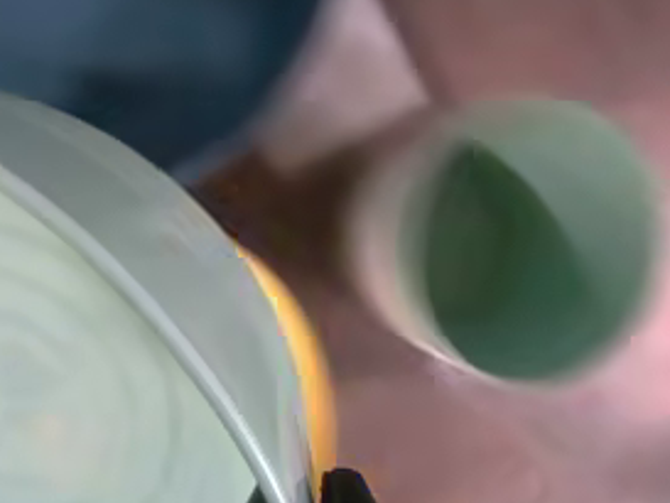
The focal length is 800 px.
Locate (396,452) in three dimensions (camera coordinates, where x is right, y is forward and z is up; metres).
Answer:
(0.026, 0.344, -0.086)

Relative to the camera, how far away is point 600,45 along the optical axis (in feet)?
1.190

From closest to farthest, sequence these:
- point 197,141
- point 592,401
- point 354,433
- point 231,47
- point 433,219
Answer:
point 197,141
point 231,47
point 433,219
point 354,433
point 592,401

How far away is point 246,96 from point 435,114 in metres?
0.109

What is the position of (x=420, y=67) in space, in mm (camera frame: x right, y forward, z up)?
(36, 340, 79)

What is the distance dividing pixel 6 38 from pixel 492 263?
0.640 feet

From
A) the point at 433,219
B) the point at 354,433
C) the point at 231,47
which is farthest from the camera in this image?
the point at 354,433

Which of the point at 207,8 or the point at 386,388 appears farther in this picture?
the point at 386,388

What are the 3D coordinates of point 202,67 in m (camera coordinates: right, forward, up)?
(-0.047, 0.282, 0.066)

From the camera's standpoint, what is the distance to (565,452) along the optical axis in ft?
1.199

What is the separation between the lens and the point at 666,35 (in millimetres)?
371

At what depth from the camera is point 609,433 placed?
371mm

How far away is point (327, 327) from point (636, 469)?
16.5 centimetres

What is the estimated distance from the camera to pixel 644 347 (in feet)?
1.227

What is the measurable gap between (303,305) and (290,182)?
0.051 m

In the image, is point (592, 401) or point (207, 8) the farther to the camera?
point (592, 401)

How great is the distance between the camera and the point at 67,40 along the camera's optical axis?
0.284m

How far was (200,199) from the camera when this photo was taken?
31.9cm

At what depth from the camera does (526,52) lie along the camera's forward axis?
0.354 m

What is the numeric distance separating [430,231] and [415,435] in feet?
0.304

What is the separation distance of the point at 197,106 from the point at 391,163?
9.6cm

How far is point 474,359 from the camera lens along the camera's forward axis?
9.69 inches
